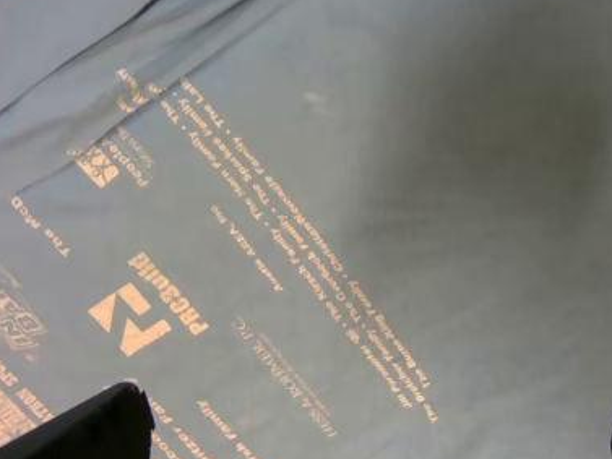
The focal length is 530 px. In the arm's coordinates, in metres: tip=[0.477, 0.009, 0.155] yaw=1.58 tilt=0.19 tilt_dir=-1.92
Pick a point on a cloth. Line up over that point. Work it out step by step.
Cloth: at (392, 187)
Going straight down, the gripper lands at: (446, 174)
Offset right in the picture ≈ -0.025 m
Offset up in the picture ≈ -0.008 m
Picture right, in the arm's axes = (cos(yaw), sin(yaw)) = (cos(1.58), sin(1.58)) = (-0.009, 1.000)
Picture up, in the arm's axes = (-sin(yaw), cos(yaw)) = (-1.000, -0.009)
Move = offset right · picture right + offset up · picture up = -0.025 · (-0.009, 1.000) + (-0.008) · (-1.000, -0.009) = (0.008, -0.025) m
Target = tip + move = (0.477, 0.009) + (0.008, -0.025) = (0.485, -0.016) m
Distance to move = √(0.008² + (-0.025)²) = 0.026 m
Lined up before moving (within 0.02 m)? 0.026 ≥ 0.02, so no
